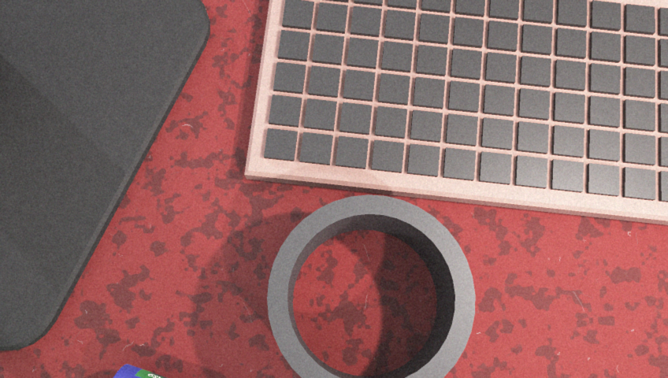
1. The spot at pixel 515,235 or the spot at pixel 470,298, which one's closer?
spot at pixel 470,298
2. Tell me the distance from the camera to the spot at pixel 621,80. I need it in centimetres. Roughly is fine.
34
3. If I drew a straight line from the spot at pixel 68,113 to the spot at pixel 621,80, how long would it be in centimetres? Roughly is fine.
30
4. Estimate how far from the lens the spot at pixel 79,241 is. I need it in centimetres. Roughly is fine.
32
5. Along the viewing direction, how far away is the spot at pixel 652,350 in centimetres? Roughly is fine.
33
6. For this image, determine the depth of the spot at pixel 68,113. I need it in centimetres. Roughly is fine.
34
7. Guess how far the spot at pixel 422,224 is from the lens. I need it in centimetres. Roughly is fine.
29
